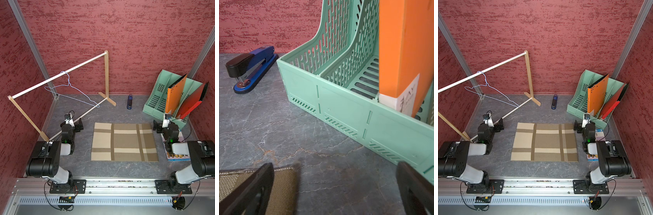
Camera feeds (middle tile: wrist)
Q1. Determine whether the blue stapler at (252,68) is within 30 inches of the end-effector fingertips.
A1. Yep

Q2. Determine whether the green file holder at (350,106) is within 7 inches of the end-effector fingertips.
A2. Yep

